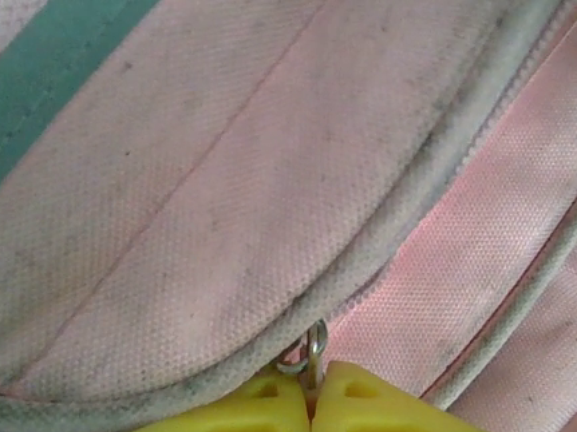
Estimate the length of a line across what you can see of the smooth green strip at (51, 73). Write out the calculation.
Real size ≈ 1.1 cm
Edge pixels: (14, 41), (74, 93)
Apparent size = √((74 − 14)² + (93 − 41)²) = 79 px
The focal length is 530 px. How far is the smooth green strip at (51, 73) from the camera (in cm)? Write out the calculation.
Depth = focal length × real size / apparent size = 530 × 1.1 / 79 = 7.4 cm
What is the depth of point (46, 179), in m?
0.077
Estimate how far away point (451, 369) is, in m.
0.107
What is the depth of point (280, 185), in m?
0.083
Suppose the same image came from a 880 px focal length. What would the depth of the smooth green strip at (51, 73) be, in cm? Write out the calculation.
Depth = focal length × real size / apparent size = 880 × 1.1 / 79 = 12.3 cm
